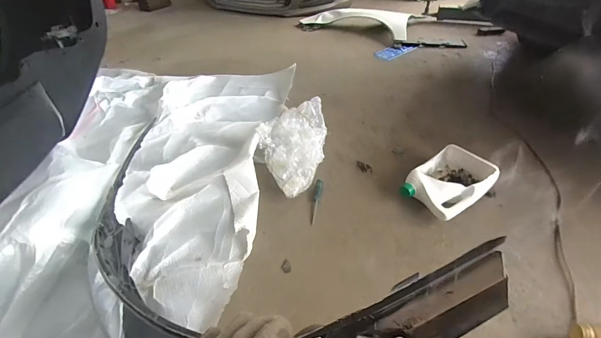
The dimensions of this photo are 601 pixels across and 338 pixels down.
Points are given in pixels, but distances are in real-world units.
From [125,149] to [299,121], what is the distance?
751 millimetres

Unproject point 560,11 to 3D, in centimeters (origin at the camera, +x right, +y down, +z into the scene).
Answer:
(99.1, -60.1, 119.0)

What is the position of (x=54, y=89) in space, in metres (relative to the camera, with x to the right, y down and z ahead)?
(-0.767, -0.249, 0.976)

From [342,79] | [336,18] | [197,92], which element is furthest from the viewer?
[336,18]

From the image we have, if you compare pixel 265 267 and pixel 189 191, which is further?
pixel 189 191

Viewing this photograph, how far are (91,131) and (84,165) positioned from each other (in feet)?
1.704

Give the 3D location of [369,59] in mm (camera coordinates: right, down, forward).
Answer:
(461, -735, 2105)

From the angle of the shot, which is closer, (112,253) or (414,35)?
(112,253)

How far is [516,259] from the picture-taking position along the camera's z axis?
90.9 centimetres

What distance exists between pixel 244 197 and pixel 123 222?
408mm

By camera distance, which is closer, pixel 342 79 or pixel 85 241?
pixel 85 241

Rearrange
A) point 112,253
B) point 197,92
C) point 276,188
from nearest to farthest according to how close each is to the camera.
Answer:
1. point 112,253
2. point 276,188
3. point 197,92

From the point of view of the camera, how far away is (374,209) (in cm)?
107.5

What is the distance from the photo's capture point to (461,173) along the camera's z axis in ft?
3.930

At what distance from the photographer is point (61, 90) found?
100.6 centimetres

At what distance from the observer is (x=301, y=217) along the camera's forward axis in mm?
1062

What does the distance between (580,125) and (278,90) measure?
1376 millimetres

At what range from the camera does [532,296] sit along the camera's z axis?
83.7cm

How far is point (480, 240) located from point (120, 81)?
197.8 centimetres

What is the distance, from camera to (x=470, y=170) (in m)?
1.157

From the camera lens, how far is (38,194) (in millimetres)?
848

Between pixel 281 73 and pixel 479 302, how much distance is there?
1.779m

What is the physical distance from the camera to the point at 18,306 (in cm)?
74.5
